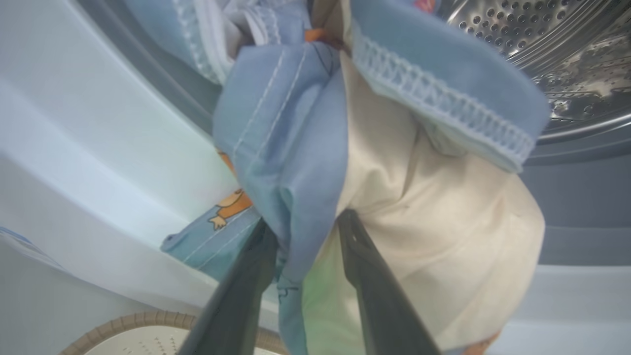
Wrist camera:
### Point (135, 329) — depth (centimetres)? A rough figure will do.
18 cm

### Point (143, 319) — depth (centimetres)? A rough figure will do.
18 cm

